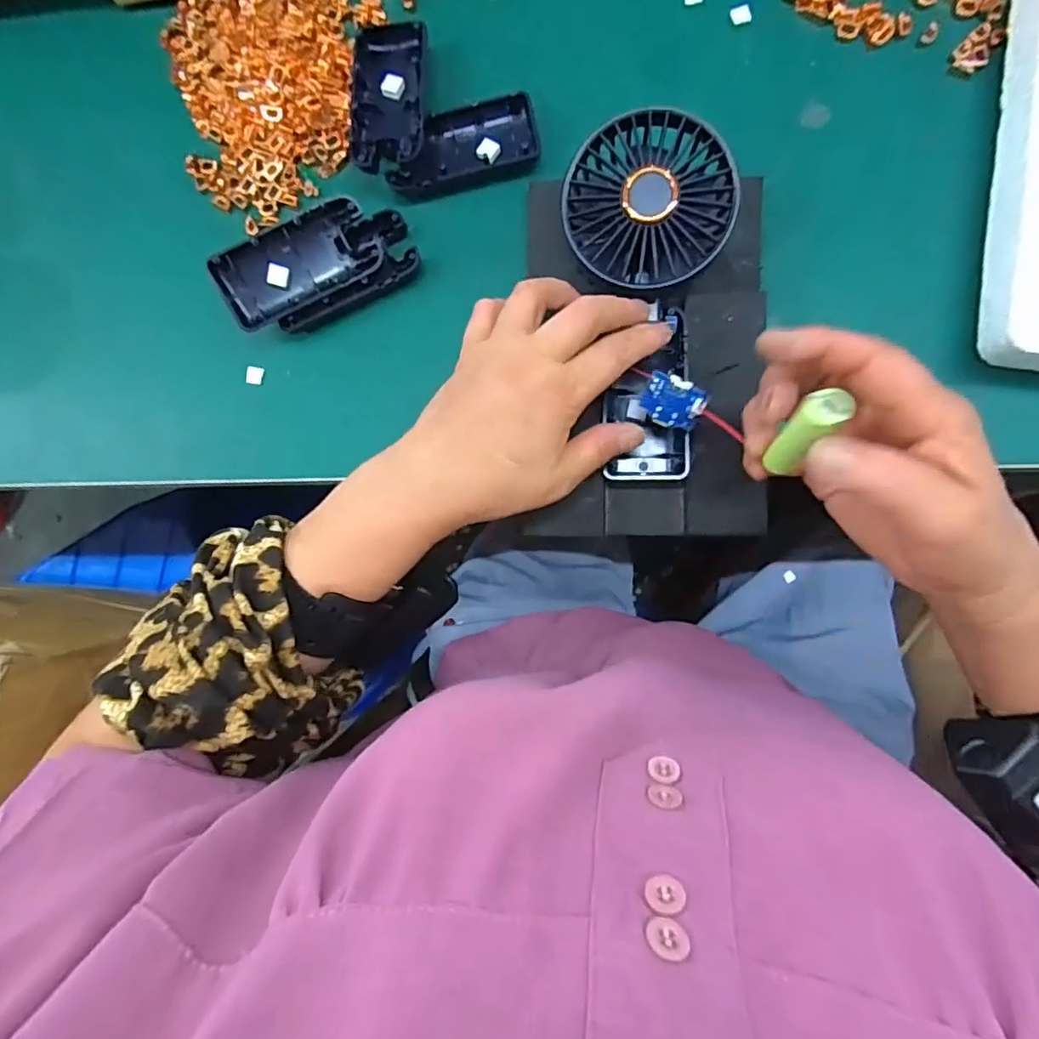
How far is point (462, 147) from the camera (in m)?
0.34
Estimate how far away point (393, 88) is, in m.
0.33
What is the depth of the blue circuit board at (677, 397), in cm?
29.3
